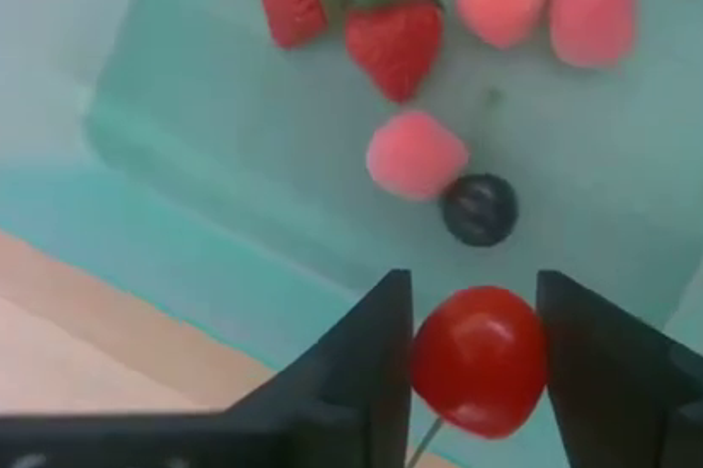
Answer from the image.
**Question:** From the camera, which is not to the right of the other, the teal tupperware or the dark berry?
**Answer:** the dark berry

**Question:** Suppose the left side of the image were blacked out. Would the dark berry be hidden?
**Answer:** no

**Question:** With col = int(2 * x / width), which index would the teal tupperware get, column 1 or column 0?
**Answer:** column 1

